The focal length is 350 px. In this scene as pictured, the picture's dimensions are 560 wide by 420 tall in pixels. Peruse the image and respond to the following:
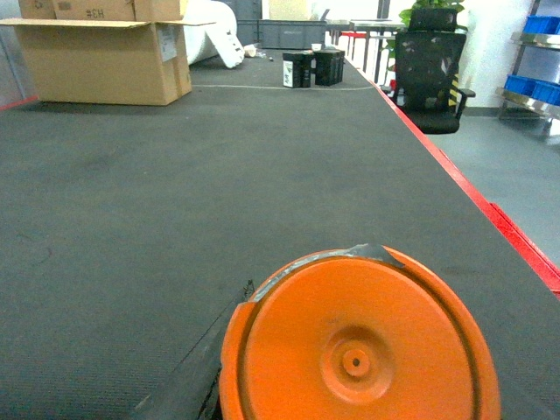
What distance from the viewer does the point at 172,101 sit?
122.7 centimetres

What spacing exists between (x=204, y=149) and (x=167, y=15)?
0.605 meters

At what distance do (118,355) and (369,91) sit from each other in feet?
4.461

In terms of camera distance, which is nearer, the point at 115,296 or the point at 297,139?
the point at 115,296

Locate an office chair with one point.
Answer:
(433, 74)

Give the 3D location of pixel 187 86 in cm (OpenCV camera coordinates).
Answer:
(-37.8, -50.6, 134.1)

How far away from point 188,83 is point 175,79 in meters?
0.132

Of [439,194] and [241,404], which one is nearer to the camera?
[241,404]

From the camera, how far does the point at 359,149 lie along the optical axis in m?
0.851

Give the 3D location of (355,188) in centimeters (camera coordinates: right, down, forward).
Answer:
(13.0, -5.6, 66.4)

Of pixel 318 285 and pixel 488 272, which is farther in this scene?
pixel 488 272

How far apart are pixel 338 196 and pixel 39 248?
46.5cm

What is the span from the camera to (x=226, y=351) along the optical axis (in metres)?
0.072

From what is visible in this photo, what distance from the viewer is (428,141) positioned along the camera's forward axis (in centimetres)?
90.0

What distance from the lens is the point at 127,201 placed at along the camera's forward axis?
0.604 meters

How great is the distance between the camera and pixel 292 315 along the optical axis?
2.57 inches

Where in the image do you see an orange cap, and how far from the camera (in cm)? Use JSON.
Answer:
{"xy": [360, 346], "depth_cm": 6.4}

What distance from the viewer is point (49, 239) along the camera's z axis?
500 millimetres

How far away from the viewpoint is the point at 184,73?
51.16 inches
